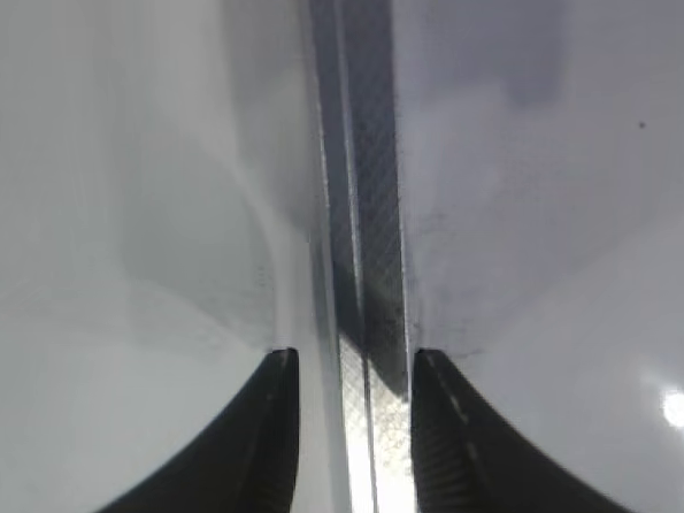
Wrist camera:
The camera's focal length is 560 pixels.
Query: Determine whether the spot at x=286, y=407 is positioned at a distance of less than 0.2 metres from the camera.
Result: Yes.
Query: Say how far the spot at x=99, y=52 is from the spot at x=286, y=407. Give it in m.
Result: Around 0.081 metres, point to point.
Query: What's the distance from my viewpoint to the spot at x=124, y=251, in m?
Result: Around 0.130 metres.
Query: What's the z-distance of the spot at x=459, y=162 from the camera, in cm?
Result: I'd estimate 13.6 centimetres.
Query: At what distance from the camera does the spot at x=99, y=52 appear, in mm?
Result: It's about 116 millimetres away.
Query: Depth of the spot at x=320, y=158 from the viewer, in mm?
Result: That's 132 millimetres.
